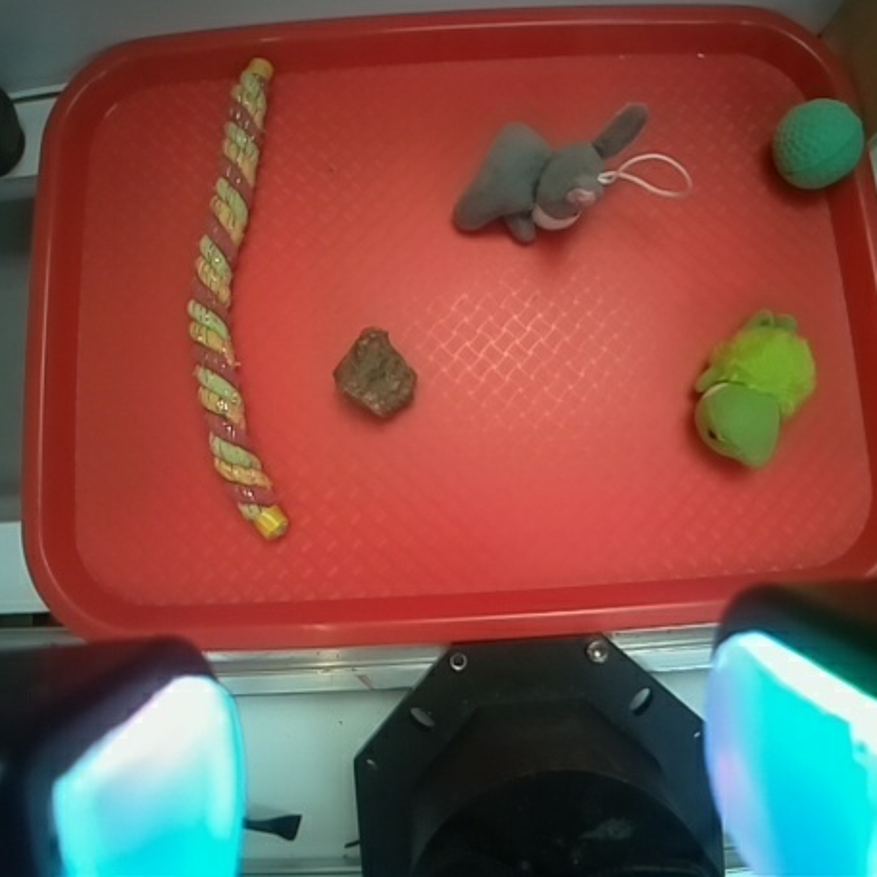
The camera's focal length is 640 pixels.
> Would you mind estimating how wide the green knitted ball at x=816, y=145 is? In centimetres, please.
4.2
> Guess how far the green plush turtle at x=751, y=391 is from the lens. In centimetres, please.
26.2
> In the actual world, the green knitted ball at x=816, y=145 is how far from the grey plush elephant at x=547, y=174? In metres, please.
0.134
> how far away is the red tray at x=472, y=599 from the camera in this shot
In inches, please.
10.8
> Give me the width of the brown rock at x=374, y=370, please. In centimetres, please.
3.4
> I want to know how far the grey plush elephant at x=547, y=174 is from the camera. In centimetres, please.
27.1
